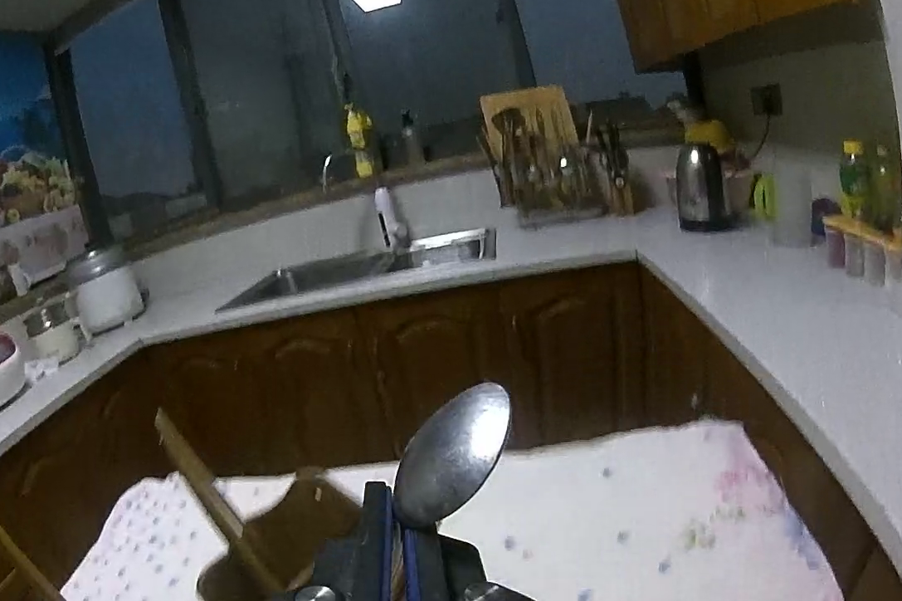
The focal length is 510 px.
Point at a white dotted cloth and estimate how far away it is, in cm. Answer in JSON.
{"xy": [670, 530], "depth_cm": 39.5}
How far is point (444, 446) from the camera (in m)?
0.108
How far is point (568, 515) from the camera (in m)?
0.457
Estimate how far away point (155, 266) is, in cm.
197.0
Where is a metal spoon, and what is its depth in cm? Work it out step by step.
Position in the image: (454, 451)
Endpoints: (395, 512), (509, 398)
Span in the image = √((509 - 395)² + (512 - 398)²) = 161 px
Real span ≈ 3.5 cm
Depth = focal length · real span / span in the image = 510 · 3.5 / 161 = 11.1 cm
